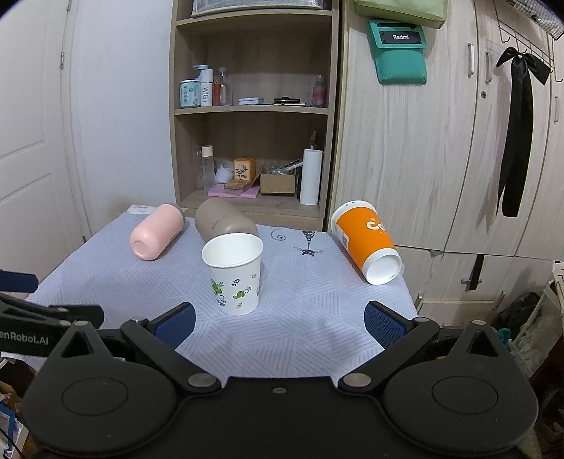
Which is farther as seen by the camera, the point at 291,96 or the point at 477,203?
the point at 291,96

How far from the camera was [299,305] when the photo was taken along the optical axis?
1.087ft

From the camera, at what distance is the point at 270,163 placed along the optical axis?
3.321ft

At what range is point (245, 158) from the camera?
98.4 cm

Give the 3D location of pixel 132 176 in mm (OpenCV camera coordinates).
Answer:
(-782, -360, 1189)

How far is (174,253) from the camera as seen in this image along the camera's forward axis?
0.418 metres

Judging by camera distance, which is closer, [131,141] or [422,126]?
[422,126]

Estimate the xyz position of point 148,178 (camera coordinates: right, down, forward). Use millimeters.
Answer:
(-676, -335, 1189)

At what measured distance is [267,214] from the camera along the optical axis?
31.15 inches

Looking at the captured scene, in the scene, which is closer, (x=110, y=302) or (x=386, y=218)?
(x=110, y=302)

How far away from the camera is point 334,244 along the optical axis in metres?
0.473

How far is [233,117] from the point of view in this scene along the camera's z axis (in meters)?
0.930

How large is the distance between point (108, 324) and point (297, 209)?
65.5 cm

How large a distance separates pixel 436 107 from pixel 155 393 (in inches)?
30.01

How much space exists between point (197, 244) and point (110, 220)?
126.3 cm

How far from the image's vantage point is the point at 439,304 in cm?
83.6

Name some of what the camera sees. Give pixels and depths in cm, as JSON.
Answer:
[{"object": "pale blue patterned cloth", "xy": [310, 318], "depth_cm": 31.3}, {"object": "pink cup", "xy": [157, 231], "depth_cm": 38.5}, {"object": "orange paper cup", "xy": [367, 240], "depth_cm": 37.4}, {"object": "taupe cup", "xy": [222, 221], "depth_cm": 37.4}]

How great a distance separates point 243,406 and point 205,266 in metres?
0.361
